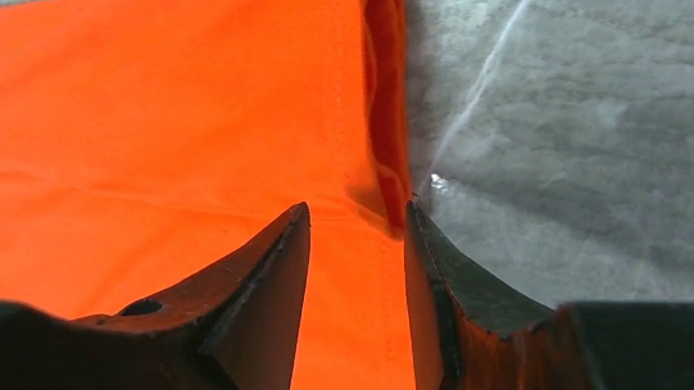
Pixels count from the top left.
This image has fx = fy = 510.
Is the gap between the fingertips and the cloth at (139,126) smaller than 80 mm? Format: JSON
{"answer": false}
